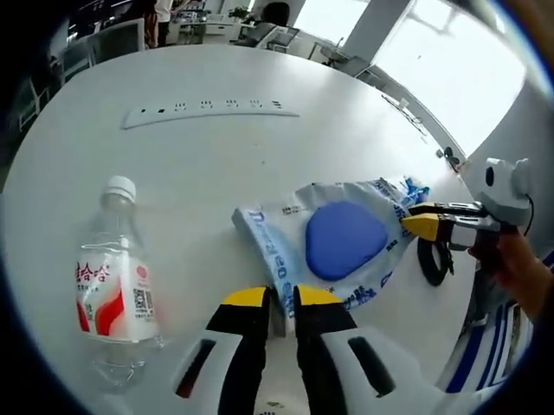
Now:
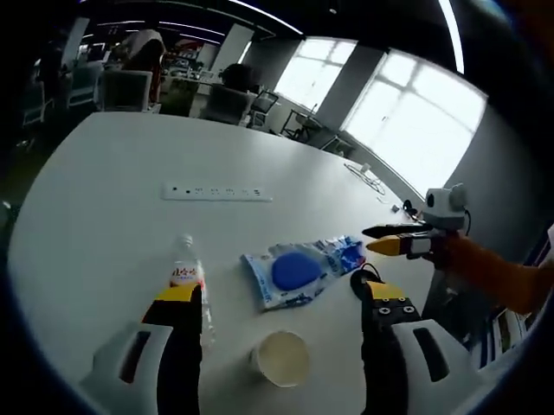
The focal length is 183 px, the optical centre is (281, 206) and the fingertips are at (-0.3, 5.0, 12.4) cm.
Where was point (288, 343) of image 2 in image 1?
out of view
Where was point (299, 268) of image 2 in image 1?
[357, 232]
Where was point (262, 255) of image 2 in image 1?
[285, 206]
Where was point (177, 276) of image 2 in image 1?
[77, 282]
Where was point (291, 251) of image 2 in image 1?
[339, 197]
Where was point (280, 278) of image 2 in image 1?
[319, 258]
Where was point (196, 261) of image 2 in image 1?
[118, 244]
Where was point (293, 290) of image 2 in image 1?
[343, 281]
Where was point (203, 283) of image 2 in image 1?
[130, 287]
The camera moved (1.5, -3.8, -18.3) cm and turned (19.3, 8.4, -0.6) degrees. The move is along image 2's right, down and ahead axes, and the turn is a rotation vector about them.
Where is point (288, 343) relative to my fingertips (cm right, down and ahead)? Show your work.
Same point in image 1: out of view, so can't triangulate
Depth: about 16.9 cm
Right of the camera: about 0.8 cm
Down from the camera: about 16.1 cm
From the fingertips = (right, down, depth) - fingertips = (0.8, 16.1, 16.9) - (-0.3, 5.0, 12.4) = (1.1, 11.1, 4.5) cm
Is that point where the fingertips would close? no
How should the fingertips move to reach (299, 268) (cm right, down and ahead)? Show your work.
Same point in image 1: (357, 232)
Lens distortion: small
Without the rotation = (357, 232) rotated by (-19.3, -8.4, 0.6) degrees = (333, 298)
Shift in x = 333 - 299 = 34 px
Pixels from centre = 333 - 281 = 52 px
Depth = (focal length * move right - pixels from centre * move ahead) / shift = (183 * 1.5 - 52 * (-18.3)) / 34 = (274.5 - (-951.6)) / 34 = 1226.1 / 34 = 36.1 cm
Right of the camera: about 3.8 cm
Down from the camera: about 12.9 cm
From the fingertips = (right, down, depth) - fingertips = (3.8, 12.9, 36.1) - (-0.3, 5.0, 12.4) = (4.1, 7.9, 23.7) cm
Is that point where the fingertips would close? no
